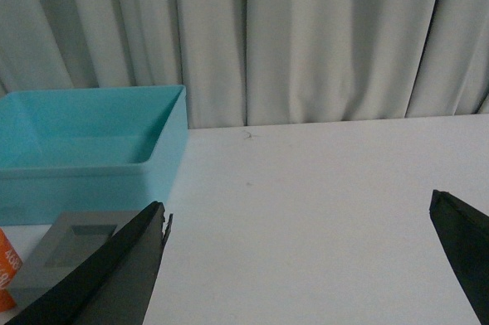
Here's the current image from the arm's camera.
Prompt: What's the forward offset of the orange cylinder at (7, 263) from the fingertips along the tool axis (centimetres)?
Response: Estimated 14.7 centimetres.

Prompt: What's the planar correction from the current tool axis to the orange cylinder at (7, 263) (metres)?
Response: To center the orange cylinder at (7, 263) on the tool axis, the gripper moves 0.267 metres to the left and 0.218 metres down.

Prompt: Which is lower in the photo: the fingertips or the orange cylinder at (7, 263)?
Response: In the photo, the orange cylinder at (7, 263) appears lower than the fingertips.

